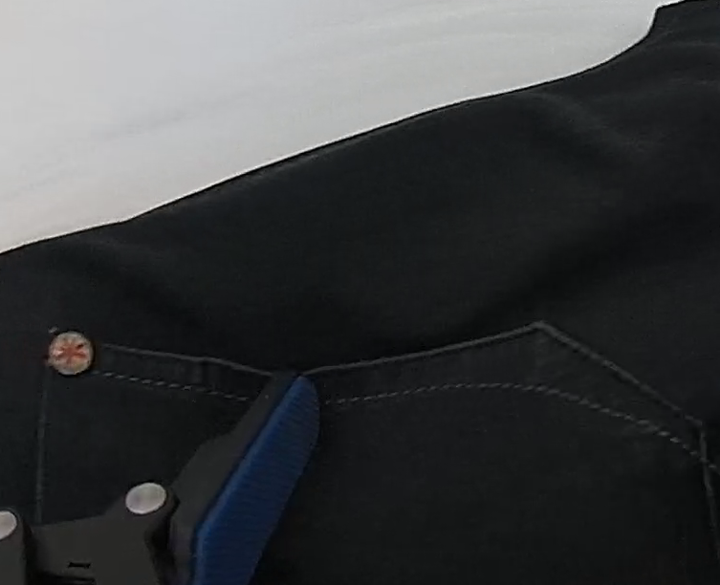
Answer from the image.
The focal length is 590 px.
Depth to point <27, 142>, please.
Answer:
20.8 cm.
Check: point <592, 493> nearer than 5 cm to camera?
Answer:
No.
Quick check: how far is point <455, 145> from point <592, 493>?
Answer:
9.0 cm.
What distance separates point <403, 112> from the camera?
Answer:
18.1 cm.
